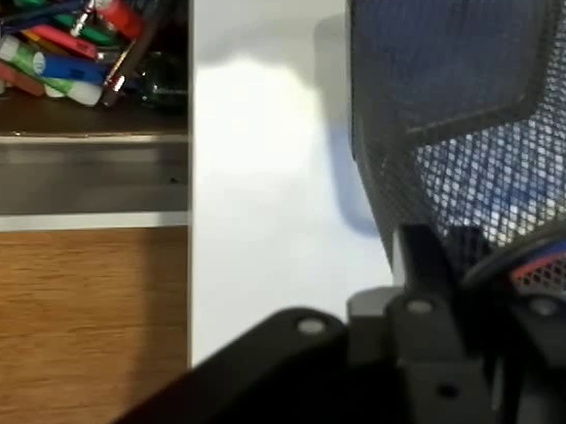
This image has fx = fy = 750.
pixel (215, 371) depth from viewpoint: 0.11m
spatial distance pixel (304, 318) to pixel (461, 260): 0.05m
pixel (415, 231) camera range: 0.16m
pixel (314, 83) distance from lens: 0.27m
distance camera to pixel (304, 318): 0.12m
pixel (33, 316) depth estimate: 1.13m
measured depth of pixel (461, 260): 0.16m
